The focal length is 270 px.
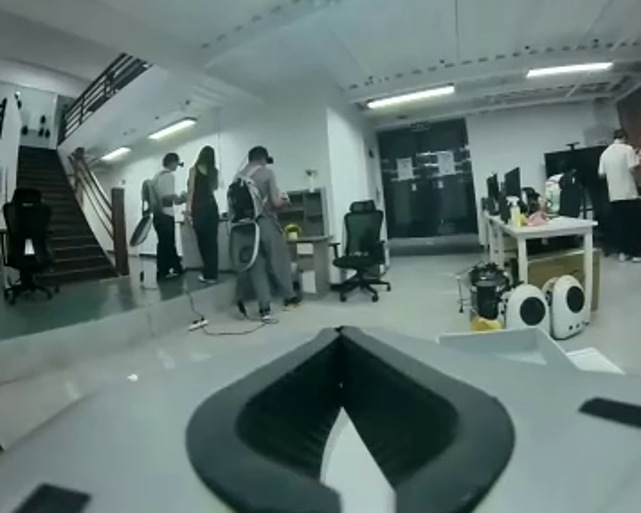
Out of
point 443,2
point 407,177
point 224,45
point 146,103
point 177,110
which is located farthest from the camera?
point 407,177

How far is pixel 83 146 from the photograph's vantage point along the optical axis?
3.966 m

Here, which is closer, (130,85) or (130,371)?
(130,371)

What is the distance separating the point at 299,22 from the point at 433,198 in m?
3.741

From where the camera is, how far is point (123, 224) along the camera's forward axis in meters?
3.466

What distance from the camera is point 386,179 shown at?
15.802 feet

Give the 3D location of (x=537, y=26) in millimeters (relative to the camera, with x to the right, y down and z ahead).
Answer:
(2390, -2344, 1732)

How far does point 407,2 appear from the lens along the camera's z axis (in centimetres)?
165.6

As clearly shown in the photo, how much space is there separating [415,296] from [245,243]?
1.860 m

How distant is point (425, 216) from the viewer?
4.715 metres

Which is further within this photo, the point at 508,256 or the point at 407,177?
the point at 407,177

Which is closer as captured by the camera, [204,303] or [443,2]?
[443,2]

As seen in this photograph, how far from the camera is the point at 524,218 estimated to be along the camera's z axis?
1761 millimetres

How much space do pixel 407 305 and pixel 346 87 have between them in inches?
119.91

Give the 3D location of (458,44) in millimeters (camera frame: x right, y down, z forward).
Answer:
(1612, -2374, 2278)

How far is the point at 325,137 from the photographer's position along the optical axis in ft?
10.135

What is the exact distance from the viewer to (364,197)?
412.4cm

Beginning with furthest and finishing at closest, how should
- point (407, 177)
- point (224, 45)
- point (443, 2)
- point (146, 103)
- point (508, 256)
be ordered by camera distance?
point (407, 177) → point (146, 103) → point (508, 256) → point (224, 45) → point (443, 2)

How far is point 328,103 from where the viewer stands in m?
3.076

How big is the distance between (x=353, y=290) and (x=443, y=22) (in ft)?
10.427

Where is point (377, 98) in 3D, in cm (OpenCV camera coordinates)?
(79.8, -219.2, 330.8)

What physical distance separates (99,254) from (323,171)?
3.509 m

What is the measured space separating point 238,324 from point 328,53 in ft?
10.040
